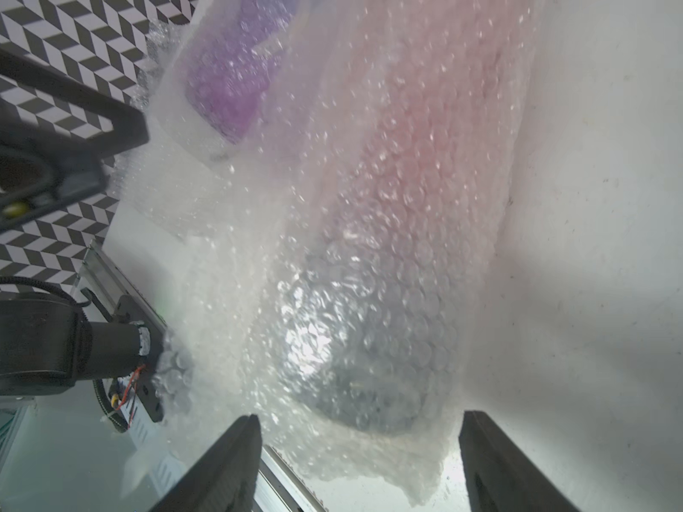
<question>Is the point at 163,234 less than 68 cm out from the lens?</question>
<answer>yes</answer>
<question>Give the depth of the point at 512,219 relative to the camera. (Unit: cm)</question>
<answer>around 18.2 cm</answer>
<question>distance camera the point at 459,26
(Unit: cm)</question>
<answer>around 12.8 cm</answer>
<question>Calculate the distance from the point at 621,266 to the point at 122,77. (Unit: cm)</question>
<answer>around 70.8 cm</answer>
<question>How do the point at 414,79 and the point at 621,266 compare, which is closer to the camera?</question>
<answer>the point at 414,79</answer>
